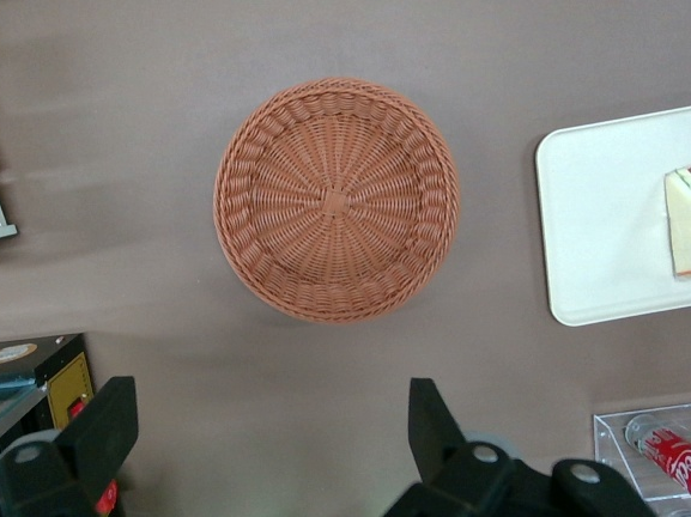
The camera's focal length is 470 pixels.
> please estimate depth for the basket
about 590 mm
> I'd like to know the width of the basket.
about 289 mm
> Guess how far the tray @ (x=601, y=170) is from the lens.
about 602 mm
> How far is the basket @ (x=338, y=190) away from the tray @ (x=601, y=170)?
about 346 mm
